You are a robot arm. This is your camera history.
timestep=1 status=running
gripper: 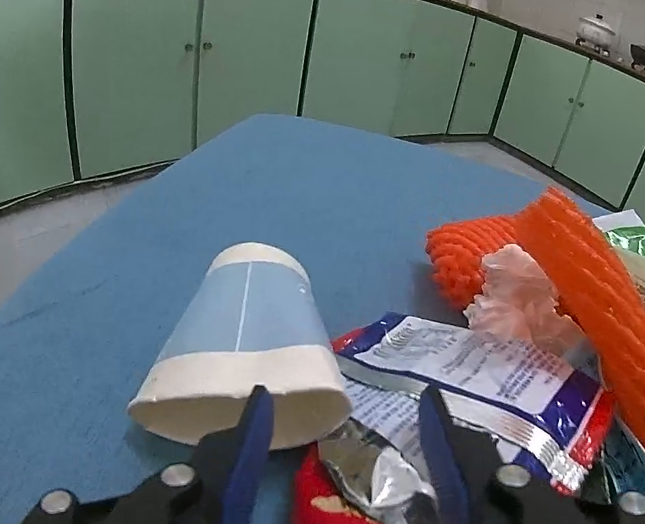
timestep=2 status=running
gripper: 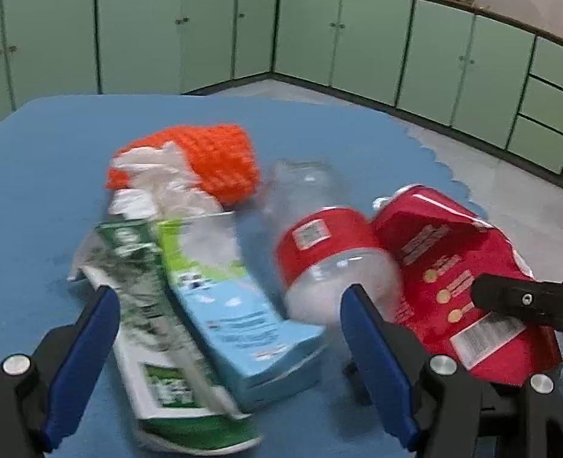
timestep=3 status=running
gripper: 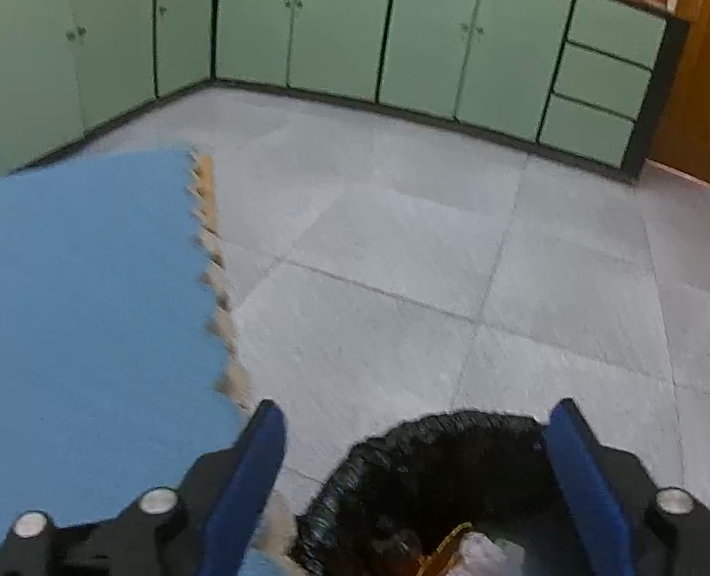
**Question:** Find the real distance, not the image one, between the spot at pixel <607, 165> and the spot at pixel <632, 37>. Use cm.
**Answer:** 56.9 cm

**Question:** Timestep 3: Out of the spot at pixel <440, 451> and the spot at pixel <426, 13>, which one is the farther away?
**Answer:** The spot at pixel <426, 13>

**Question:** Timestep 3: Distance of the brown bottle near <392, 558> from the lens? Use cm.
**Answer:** 45.7 cm

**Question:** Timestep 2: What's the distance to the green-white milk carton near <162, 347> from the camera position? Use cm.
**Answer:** 15.8 cm

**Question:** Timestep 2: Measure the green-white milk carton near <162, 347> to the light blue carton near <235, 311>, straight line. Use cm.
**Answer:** 4.1 cm

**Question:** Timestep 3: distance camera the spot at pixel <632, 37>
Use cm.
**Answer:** 141.2 cm

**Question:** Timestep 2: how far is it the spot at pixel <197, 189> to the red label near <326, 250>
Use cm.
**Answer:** 10.3 cm

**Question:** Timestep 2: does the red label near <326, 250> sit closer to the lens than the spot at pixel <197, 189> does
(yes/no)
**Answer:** Yes

